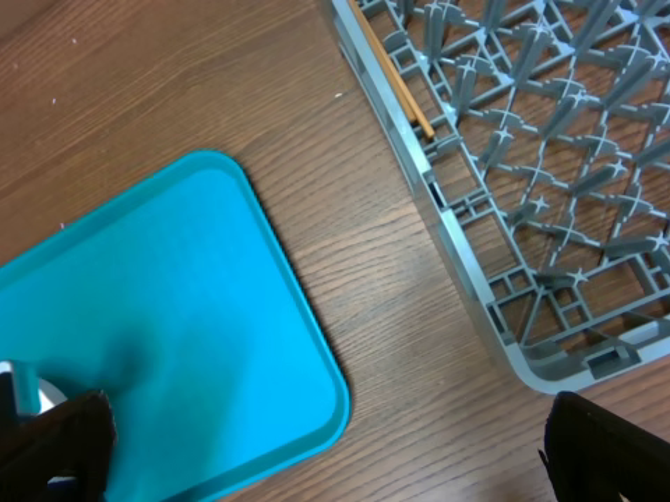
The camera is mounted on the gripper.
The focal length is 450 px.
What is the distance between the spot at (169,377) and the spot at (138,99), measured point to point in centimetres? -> 28.7
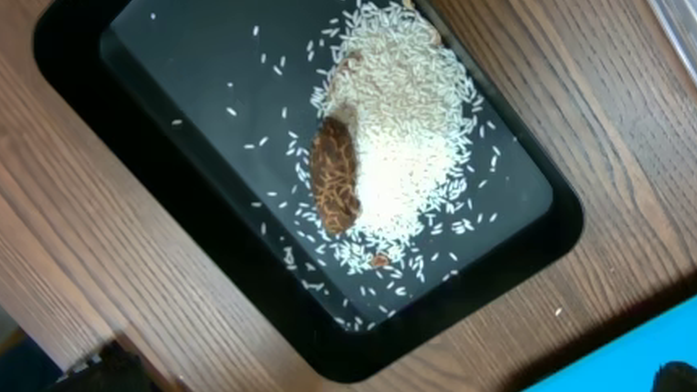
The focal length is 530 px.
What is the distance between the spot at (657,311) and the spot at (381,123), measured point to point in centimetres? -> 20.4
